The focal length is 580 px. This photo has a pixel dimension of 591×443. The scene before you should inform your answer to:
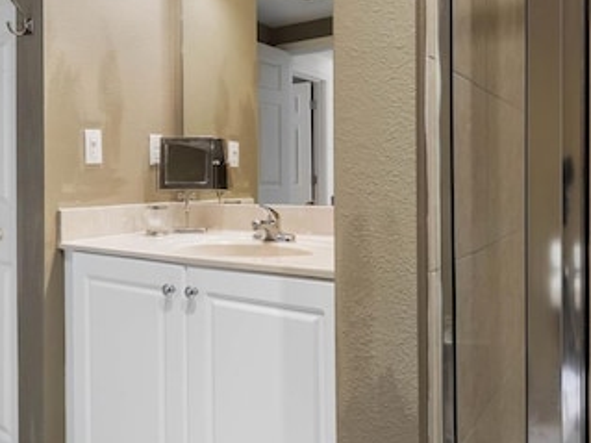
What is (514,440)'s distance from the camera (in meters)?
1.14

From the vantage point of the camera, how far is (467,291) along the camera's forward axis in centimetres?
97

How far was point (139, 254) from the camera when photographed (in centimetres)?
148

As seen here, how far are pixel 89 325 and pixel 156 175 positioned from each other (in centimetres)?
62

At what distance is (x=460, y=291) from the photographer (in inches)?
37.2

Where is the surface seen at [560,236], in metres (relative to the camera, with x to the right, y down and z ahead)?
(0.45, 0.02, 1.12)

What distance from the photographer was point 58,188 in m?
1.64

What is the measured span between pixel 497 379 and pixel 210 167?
1.20m

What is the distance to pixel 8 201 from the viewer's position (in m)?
1.75

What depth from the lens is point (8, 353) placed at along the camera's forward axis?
1773 mm

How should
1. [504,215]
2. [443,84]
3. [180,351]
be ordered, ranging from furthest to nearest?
[180,351] → [504,215] → [443,84]

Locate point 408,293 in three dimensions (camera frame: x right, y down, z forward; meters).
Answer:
(0.16, 0.10, 0.91)

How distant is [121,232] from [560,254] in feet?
4.16

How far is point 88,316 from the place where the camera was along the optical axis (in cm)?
161

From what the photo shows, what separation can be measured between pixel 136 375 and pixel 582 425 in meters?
1.00

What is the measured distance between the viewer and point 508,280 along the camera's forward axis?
3.56ft

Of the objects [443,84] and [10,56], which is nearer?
[443,84]

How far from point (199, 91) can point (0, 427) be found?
4.37 feet

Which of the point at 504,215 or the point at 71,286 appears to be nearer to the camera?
the point at 504,215

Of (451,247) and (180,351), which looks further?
(180,351)

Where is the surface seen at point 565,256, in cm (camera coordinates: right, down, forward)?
(47, 6, 114)

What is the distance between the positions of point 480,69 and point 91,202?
4.08ft

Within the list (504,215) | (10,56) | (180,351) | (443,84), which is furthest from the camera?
(10,56)
